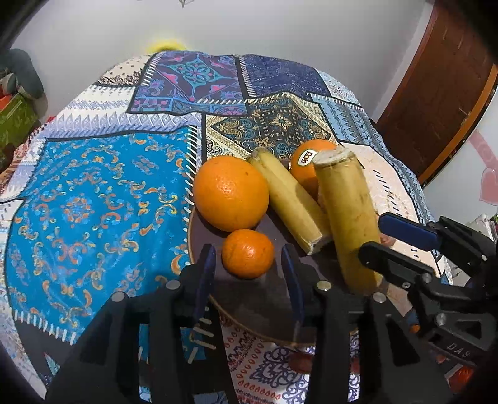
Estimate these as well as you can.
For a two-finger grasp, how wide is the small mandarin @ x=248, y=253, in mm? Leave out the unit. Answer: 34
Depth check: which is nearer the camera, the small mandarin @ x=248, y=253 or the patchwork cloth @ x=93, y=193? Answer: small mandarin
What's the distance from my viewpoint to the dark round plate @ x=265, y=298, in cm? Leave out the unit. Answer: 12.7
